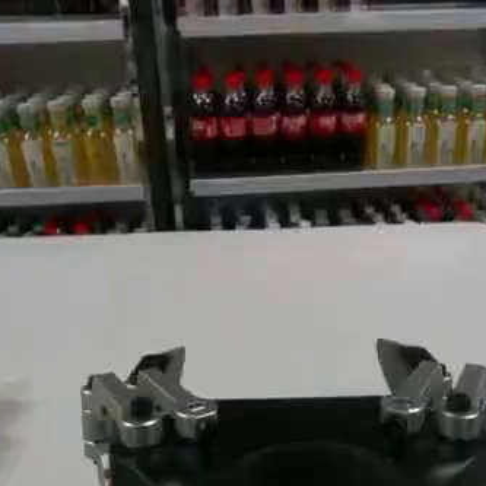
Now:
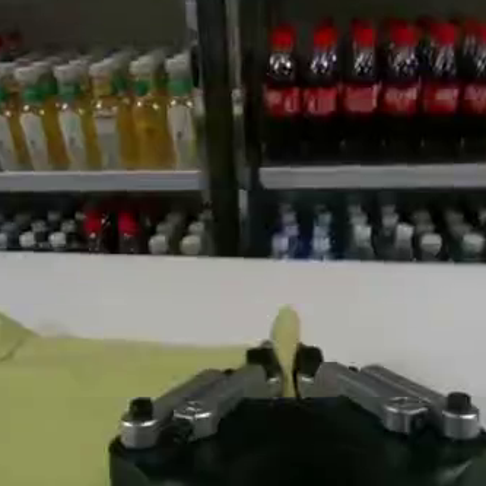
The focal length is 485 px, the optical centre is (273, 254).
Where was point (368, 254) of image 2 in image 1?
hidden
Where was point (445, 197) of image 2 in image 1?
[336, 198]
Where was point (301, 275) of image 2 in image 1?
[217, 238]
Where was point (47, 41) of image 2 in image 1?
[1, 83]
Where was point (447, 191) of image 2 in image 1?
[337, 193]
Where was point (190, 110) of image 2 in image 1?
[132, 137]
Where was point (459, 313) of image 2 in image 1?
[305, 250]
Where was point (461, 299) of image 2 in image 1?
[308, 244]
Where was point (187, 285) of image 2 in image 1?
[147, 247]
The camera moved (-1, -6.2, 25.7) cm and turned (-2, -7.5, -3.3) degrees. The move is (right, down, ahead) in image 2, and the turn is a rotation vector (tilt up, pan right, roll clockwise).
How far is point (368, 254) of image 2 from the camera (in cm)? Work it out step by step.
Match in image 1: hidden, so can't triangulate
Depth ≈ 95.4 cm
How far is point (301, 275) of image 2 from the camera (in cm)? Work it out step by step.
Match in image 1: (217, 238)
Lens distortion: small
Corrected for the turn = (217, 238) rotated by (2, 7.5, 3.3) degrees = (282, 220)
Disparity in y = 220 - 275 = -55 px
Pixels from centre = 220 - 254 = -34 px
Depth = (focal length * move down - pixels from centre * move ahead) / disparity = (485 * (-6.2) - (-34) * 25.7) / (-55) = (-3007 - (-873.8)) / (-55) = -2133.2 / (-55) = 38.8 cm
